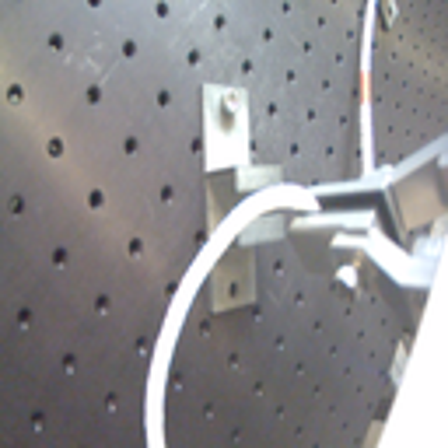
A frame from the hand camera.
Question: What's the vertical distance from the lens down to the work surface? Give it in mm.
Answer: 153

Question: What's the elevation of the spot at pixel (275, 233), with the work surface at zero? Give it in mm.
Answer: 27

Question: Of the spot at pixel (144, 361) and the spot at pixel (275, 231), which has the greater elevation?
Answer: spot at pixel (275, 231)

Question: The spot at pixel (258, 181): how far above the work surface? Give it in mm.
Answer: 27

